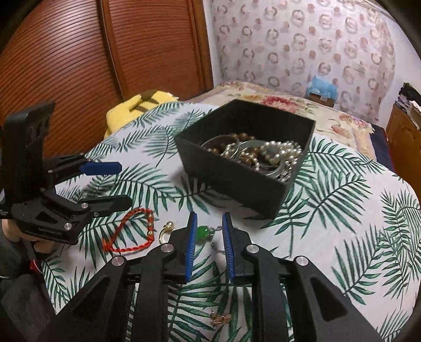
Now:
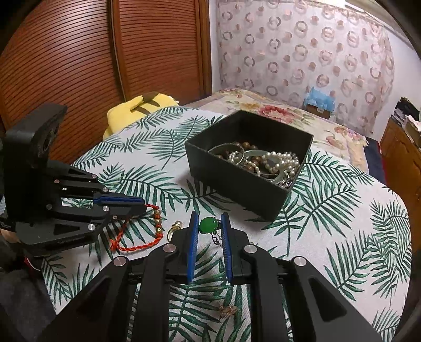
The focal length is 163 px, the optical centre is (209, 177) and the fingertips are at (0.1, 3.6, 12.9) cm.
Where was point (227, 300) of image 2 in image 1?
[221, 307]
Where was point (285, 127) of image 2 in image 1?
[285, 114]
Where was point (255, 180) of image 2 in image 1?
[250, 173]
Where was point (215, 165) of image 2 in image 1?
[208, 159]
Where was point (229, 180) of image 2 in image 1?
[222, 174]
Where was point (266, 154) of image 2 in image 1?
[264, 144]
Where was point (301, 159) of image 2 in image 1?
[303, 147]
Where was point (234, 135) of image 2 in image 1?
[231, 126]
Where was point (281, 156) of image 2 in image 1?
[281, 145]
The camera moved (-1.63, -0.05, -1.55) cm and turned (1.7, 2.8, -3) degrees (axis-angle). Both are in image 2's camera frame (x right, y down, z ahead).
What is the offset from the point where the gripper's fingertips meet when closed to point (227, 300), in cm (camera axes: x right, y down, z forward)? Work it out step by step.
In image 1: (221, 307)
Lens distortion: too large to triangulate
Depth ≈ 11.3 cm
Right of the camera ≈ 1.5 cm
Down from the camera ≈ 10.9 cm
From the fingertips = (right, down, depth) - fingertips = (1.5, 10.9, 11.3) - (0.1, 3.6, 12.9) = (1.4, 7.3, -1.6) cm
Between the fingers? no
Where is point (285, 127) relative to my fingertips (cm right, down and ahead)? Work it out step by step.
In image 1: (285, 114)
Lens distortion: too large to triangulate
Depth ≈ 21.4 cm
Right of the camera ≈ 11.3 cm
Down from the camera ≈ -7.5 cm
From the fingertips = (right, down, depth) - fingertips = (11.3, -7.5, 21.4) - (0.1, 3.6, 12.9) = (11.2, -11.1, 8.5) cm
Between the fingers? no
